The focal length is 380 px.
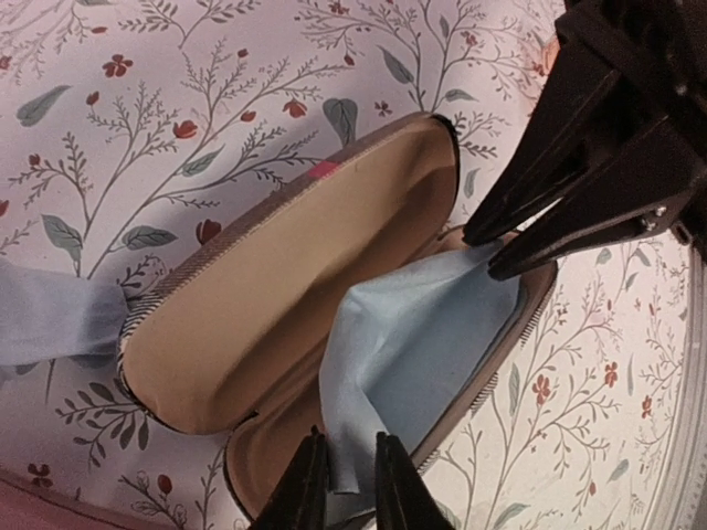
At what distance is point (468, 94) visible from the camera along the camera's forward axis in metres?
0.224

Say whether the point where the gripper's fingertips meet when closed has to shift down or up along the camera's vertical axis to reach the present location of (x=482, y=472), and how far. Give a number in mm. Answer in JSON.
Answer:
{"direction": "down", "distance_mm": 53}

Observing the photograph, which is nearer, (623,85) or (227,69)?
(623,85)

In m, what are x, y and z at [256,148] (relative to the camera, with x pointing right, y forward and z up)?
(-0.043, 0.165, 0.051)

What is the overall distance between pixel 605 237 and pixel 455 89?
5.77 inches

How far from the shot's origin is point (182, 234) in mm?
145

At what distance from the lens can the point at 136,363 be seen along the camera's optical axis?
0.297 feet

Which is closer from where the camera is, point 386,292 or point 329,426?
point 329,426

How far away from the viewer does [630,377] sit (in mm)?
211

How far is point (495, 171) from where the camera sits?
21.1cm

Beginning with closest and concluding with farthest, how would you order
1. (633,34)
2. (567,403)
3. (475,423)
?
(633,34)
(475,423)
(567,403)

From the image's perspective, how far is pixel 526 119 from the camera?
0.238 m

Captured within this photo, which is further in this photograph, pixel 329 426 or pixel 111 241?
pixel 111 241

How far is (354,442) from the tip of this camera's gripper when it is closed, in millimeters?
7

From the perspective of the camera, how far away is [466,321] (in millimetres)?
135

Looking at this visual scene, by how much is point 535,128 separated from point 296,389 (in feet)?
0.408

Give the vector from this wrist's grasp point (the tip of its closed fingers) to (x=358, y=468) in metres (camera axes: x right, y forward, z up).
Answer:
(0.002, 0.005, -0.009)

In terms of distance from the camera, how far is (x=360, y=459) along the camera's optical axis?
0.100 m

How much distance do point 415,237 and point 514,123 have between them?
0.447 feet

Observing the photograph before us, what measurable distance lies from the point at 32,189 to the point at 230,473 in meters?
0.147

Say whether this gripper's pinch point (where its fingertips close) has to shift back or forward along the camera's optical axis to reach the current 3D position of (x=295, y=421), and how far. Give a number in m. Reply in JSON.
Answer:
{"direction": "forward", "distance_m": 0.036}

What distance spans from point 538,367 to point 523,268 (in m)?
0.096

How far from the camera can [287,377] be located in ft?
0.443

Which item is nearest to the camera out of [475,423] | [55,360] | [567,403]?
[55,360]

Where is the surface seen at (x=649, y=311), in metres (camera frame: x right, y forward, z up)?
(0.242, 0.237, -0.042)

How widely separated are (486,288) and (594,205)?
0.057m

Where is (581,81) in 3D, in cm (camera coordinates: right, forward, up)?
(7.1, 9.2, 5.5)
